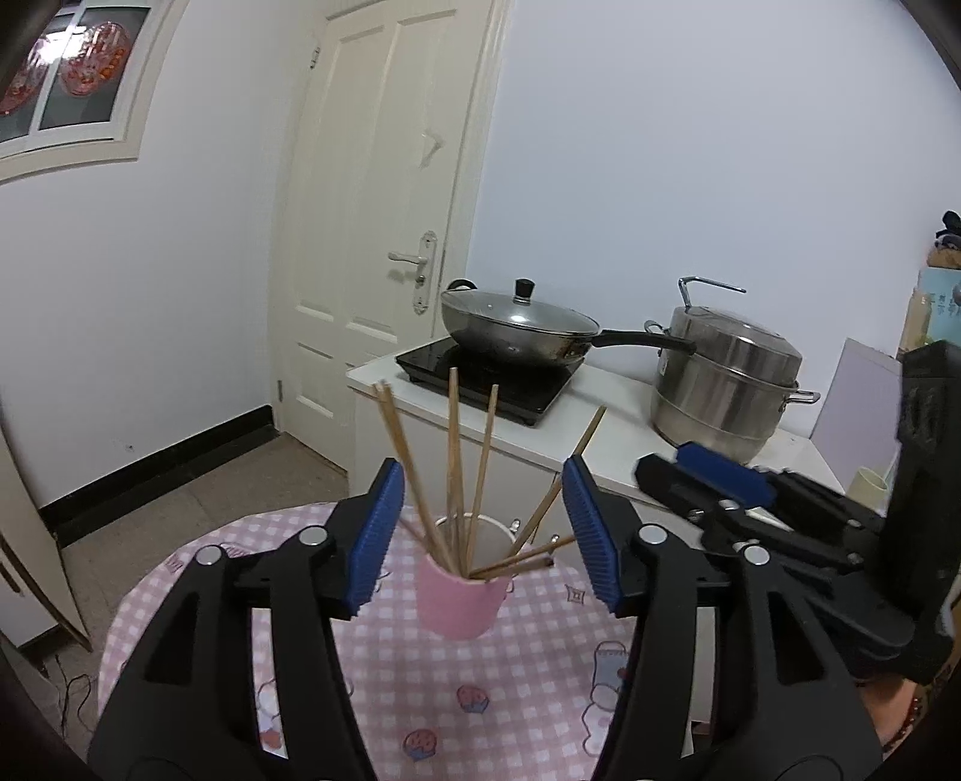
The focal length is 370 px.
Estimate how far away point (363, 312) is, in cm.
122.8
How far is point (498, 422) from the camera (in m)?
0.579
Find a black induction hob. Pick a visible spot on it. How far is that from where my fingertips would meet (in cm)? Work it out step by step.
Where the fingertips would meet: at (483, 467), depth ≈ 13.1 cm
Black induction hob: at (528, 392), depth ≈ 60.9 cm
Ahead = object depth - fingertip depth = 60.9 - 13.1 = 47.8 cm
Right of the fingertips ≈ 7.4 cm
Down from the fingertips ≈ 0.1 cm
Distance = √(ahead² + right² + down²) = √(47.8² + 7.4² + 0.1²) = 48.4 cm
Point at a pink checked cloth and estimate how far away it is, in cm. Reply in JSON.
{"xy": [495, 684], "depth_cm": 24.1}
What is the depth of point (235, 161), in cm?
105.8
